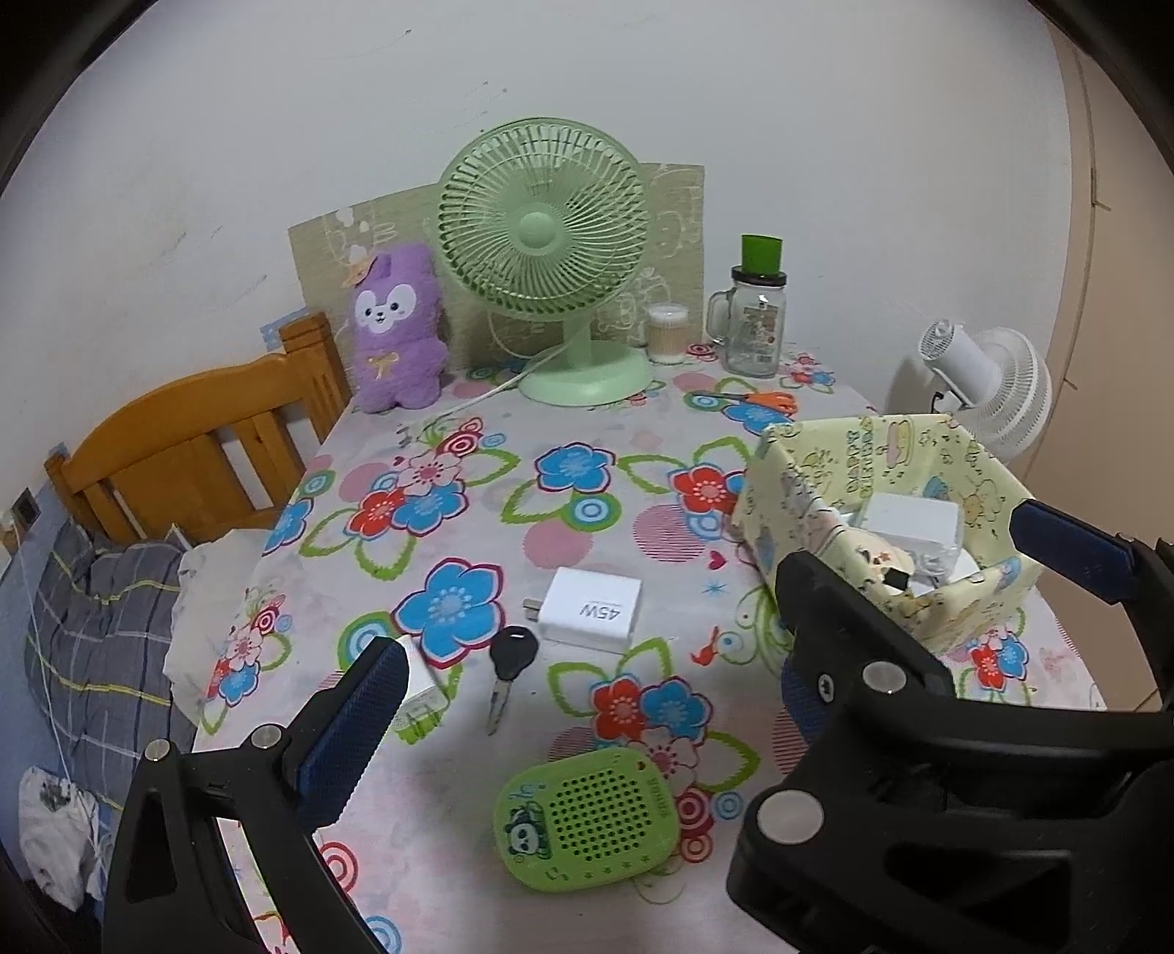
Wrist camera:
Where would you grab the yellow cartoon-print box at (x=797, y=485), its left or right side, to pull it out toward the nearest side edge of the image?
right
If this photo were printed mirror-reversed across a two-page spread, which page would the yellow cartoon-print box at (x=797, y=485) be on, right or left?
left
